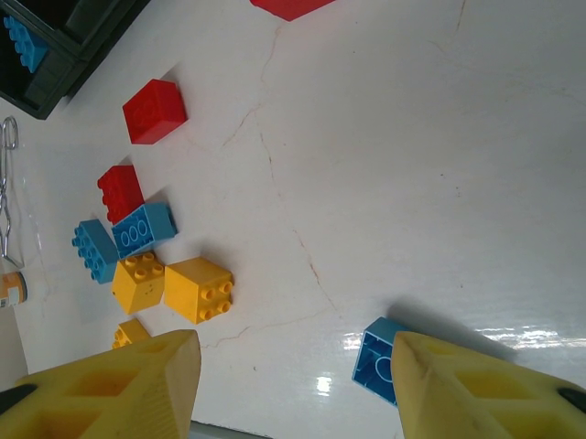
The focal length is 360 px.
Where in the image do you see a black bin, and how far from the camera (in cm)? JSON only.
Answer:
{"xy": [83, 41], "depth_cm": 28.6}

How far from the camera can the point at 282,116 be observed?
218 mm

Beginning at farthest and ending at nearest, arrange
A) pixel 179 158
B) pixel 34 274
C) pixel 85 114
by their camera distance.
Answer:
1. pixel 34 274
2. pixel 85 114
3. pixel 179 158

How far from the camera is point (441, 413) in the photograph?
0.212 feet

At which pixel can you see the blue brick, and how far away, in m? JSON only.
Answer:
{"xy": [377, 367], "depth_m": 0.176}

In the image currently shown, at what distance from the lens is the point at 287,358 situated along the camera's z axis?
24.4 cm

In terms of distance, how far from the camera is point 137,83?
306mm

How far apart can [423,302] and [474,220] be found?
48mm

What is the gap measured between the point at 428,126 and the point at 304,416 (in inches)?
7.89

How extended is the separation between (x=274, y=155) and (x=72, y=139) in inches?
11.57

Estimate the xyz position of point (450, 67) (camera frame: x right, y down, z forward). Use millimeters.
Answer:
(71, -68, 158)

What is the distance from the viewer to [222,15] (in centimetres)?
23.6

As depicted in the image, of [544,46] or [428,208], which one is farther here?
[428,208]

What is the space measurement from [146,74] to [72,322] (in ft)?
1.17

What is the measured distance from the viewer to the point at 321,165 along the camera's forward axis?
206 millimetres

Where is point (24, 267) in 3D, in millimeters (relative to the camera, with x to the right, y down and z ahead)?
(-430, 77, 573)

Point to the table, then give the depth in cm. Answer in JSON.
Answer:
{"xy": [412, 137], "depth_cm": 17.3}

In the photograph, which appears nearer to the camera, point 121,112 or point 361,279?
point 361,279

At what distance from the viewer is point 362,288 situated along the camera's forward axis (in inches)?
7.92

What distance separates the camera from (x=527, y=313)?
15.3 centimetres
